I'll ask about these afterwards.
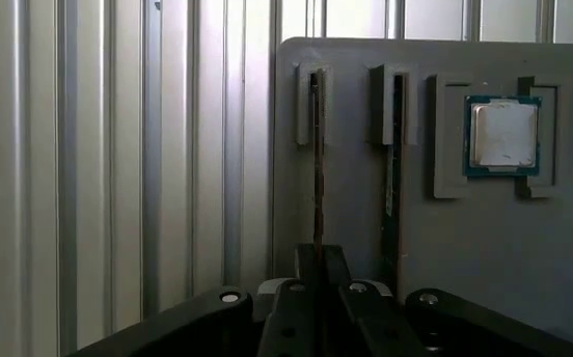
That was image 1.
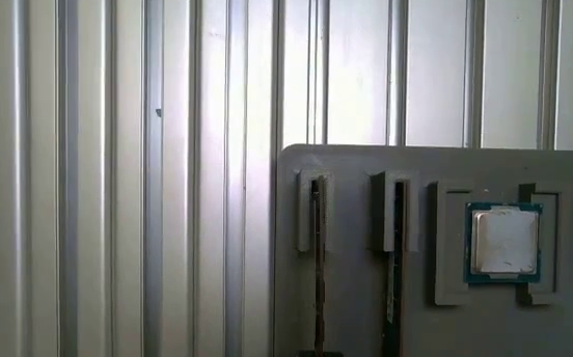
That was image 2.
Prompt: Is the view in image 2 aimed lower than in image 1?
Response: no

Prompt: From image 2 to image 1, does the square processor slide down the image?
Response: no

